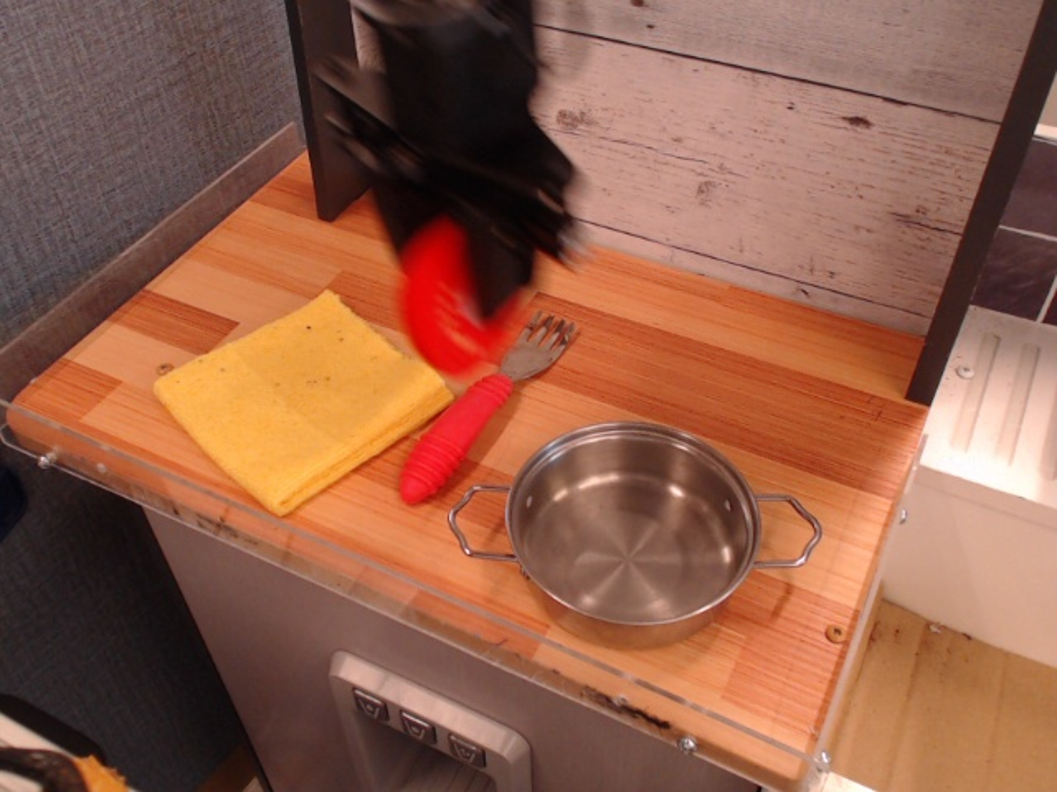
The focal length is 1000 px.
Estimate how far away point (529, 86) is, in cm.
32.1
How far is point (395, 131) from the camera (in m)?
0.32
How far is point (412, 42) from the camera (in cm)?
28.7
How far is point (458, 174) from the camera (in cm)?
32.9
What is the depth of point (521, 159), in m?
0.30
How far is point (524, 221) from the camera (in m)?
0.31
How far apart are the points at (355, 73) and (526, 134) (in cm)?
7.2
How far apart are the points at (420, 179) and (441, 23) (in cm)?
7.3
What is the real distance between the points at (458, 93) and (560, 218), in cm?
4.8
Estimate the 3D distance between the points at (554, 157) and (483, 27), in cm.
4.2
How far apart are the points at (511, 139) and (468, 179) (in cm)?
2.5
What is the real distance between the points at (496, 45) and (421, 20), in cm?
3.3
